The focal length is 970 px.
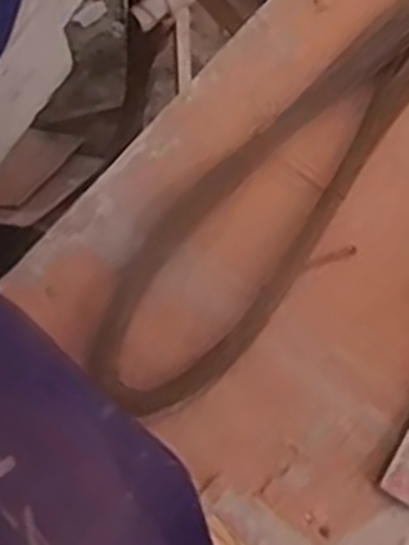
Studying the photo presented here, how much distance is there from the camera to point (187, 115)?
69.2 cm

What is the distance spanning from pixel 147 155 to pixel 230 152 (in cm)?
5.9

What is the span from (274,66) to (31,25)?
109.6 cm

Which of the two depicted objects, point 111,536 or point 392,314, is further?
point 392,314

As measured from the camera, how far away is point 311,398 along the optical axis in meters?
0.66

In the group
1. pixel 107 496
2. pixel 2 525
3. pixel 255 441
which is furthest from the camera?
pixel 255 441

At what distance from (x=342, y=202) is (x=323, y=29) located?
0.13 metres

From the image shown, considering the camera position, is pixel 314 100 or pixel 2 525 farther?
pixel 314 100

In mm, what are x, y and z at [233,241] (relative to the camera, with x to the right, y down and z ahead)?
(20, -22, 673)

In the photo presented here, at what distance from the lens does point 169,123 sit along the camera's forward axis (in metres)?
0.69

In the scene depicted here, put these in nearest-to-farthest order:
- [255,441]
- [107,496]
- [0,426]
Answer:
[0,426]
[107,496]
[255,441]

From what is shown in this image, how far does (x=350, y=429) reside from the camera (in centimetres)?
66.1

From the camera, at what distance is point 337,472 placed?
657 mm

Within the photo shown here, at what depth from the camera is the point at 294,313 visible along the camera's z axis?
2.198 ft

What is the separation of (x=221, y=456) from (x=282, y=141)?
0.724 feet

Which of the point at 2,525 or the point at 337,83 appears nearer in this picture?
the point at 2,525

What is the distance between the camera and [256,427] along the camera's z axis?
65.6 centimetres

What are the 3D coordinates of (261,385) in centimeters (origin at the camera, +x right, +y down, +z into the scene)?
(3.7, 7.3, 66.0)

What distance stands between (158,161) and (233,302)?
113 mm

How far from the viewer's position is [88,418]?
1.747 feet

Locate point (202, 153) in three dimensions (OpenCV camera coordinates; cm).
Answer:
(-0.1, -8.5, 69.2)

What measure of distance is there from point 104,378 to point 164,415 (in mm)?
46

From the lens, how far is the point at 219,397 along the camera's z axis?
657mm
